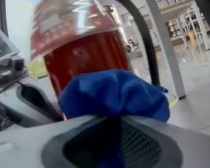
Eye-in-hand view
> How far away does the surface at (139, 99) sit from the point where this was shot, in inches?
The surface at (139, 99) sits about 4.1in away.
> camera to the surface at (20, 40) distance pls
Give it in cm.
The surface at (20, 40) sits about 162.1cm away.
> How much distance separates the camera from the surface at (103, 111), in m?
0.107m.
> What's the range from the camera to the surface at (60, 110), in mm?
183mm, roughly.
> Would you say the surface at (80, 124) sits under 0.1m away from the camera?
Yes.
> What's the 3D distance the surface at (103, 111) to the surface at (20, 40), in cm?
Best guess: 227.5cm.
